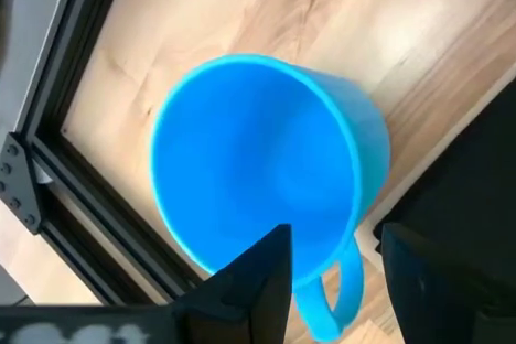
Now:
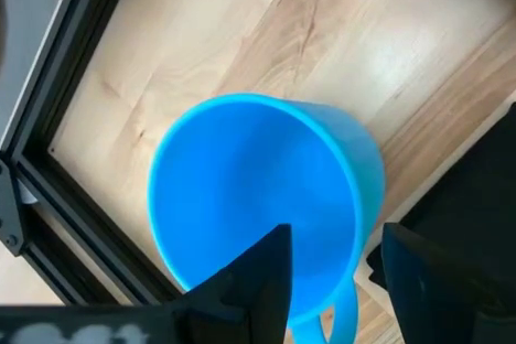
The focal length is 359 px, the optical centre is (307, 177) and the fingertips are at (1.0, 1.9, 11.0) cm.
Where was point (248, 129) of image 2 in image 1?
[250, 98]
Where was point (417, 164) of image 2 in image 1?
[424, 133]
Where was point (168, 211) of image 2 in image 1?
[170, 178]
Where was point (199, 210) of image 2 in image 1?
[201, 178]
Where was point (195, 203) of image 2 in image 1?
[198, 171]
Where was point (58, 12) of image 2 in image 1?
out of view
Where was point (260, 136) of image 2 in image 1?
[263, 106]
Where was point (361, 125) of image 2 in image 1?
[365, 94]
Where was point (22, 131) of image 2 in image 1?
[34, 112]
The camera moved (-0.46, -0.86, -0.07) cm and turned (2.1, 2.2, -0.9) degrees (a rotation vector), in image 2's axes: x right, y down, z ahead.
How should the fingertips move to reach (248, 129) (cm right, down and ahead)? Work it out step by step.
Match in image 1: (250, 98)
Lens distortion: small
Without the rotation = (250, 98) rotated by (-2.1, -2.2, 0.9) degrees = (237, 110)
Shift in y = 110 - 129 = -19 px
Pixels from centre = 110 - 177 = -67 px
Depth = (focal length × move down - pixels from centre × move ahead) / shift = (359 × (-0.86) - (-67) × (-0.07)) / (-19) = (-308.74 - 4.69) / (-19) = -313.43 / (-19) = 16.5 cm
Right of the camera = (x - centre x) × depth / focal length = (248 - 307) × 16.5 / 359 = -2.7 cm
Down from the camera = (y - centre y) × depth / focal length = (129 - 177) × 16.5 / 359 = -2.2 cm
Offset = (right, down, depth) - fingertips = (-2.7, -2.2, 16.5) - (1.0, 1.9, 11.0) = (-3.7, -4.1, 5.5) cm
If I closed now, would that point be between the fingertips? no
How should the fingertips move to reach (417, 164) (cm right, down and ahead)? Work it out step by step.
Match in image 1: (424, 133)
Lens distortion: small
Without the rotation = (424, 133) rotated by (-2.1, -2.2, 0.9) degrees = (409, 148)
Shift in y = 148 - 164 = -16 px
Pixels from centre = 148 - 177 = -29 px
Depth = (focal length × move down - pixels from centre × move ahead) / shift = (359 × (-0.86) - (-29) × (-0.07)) / (-16) = (-308.74 - 2.03) / (-16) = -310.77 / (-16) = 19.4 cm
Right of the camera = (x - centre x) × depth / focal length = (417 - 307) × 19.4 / 359 = 5.9 cm
Down from the camera = (y - centre y) × depth / focal length = (164 - 177) × 19.4 / 359 = -0.7 cm
Offset = (right, down, depth) - fingertips = (5.9, -0.7, 19.4) - (1.0, 1.9, 11.0) = (4.9, -2.6, 8.4) cm
If I closed now, would that point be between the fingertips? no
